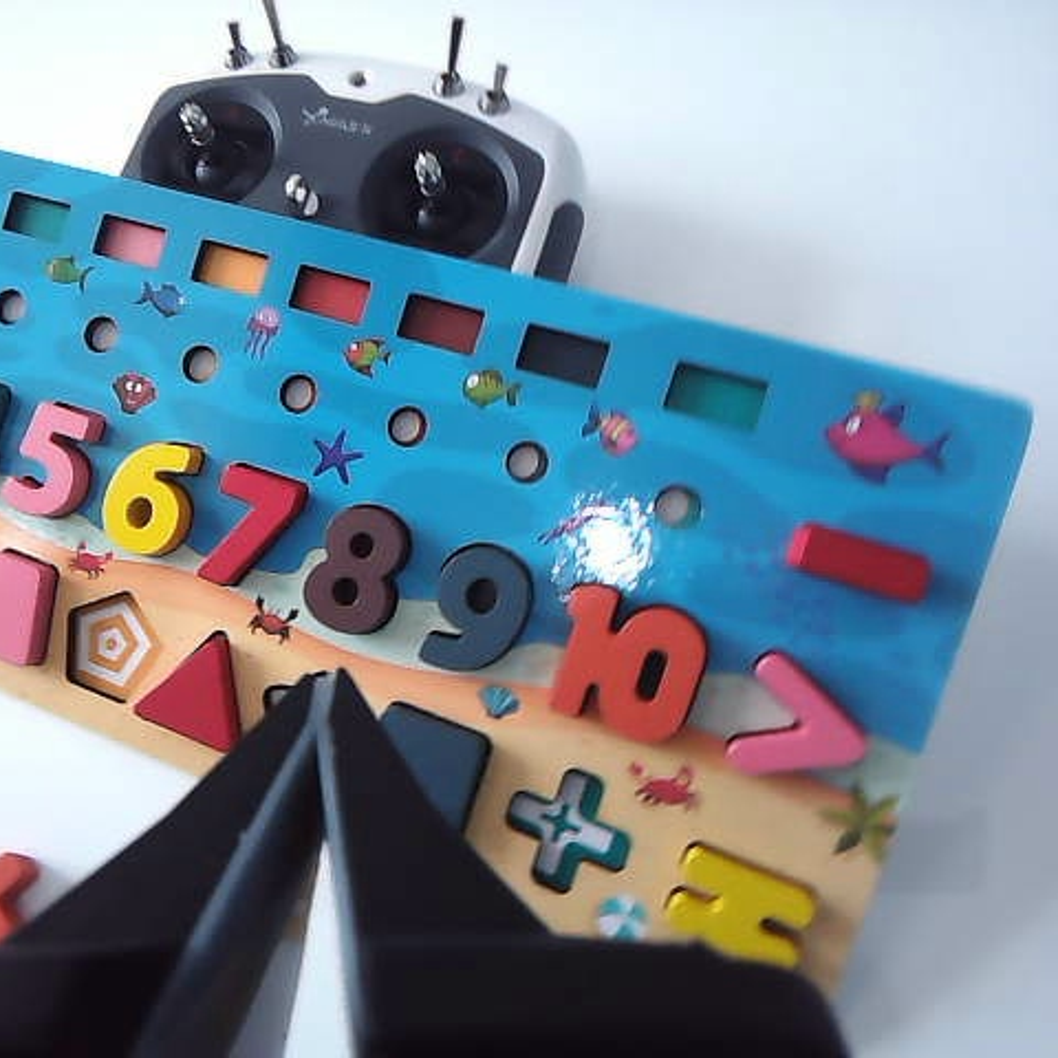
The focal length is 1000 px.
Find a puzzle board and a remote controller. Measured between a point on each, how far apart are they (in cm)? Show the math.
Puzzle board: pixel (142, 452), depth ≈ 32.3 cm
Remote controller: pixel (417, 155), depth ≈ 34.3 cm
Gap across the image ≈ 13.7 cm
Depth gap = 34.3 − 32.3 = 2.0 cm
Total distance = √(gap across the image² + depth gap²) = √(13.7² + 2.0²) = 13.8 cm
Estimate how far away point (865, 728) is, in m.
0.269
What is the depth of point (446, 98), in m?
0.348
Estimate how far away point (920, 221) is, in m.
0.369
